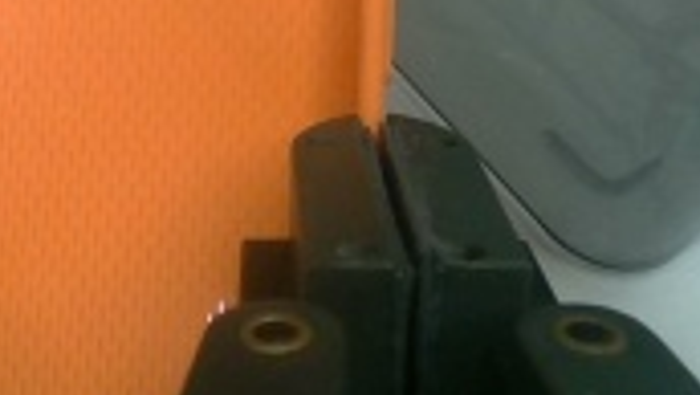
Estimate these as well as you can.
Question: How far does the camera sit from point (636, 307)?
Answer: 199 millimetres

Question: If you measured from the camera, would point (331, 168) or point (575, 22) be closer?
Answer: Point (331, 168)

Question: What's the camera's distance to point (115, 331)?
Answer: 121 millimetres

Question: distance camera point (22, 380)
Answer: 120 millimetres

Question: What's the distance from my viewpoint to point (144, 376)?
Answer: 119 millimetres

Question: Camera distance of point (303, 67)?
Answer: 125 millimetres

